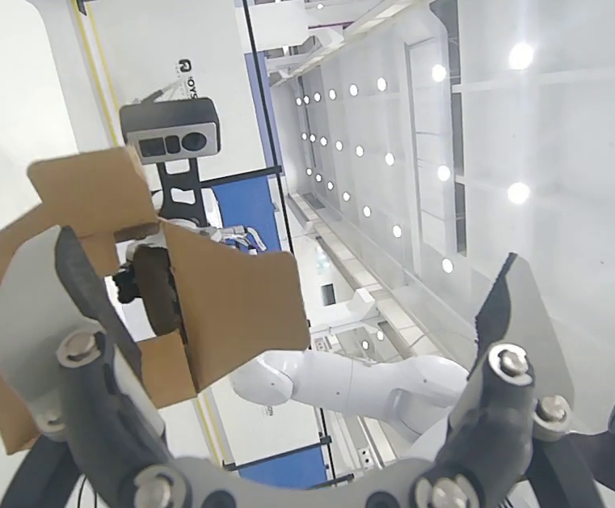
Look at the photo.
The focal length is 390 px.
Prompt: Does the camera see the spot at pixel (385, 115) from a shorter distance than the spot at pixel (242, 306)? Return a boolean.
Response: False

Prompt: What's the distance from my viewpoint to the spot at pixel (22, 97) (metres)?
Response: 0.5 meters

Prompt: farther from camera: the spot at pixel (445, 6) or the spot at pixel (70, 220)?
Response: The spot at pixel (445, 6)

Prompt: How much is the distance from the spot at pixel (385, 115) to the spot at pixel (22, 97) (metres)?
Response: 6.7 meters

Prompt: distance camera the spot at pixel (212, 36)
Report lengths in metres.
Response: 2.7 meters

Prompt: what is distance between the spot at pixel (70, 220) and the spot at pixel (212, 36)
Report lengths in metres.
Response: 3.0 meters

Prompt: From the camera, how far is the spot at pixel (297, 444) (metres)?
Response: 3.8 meters

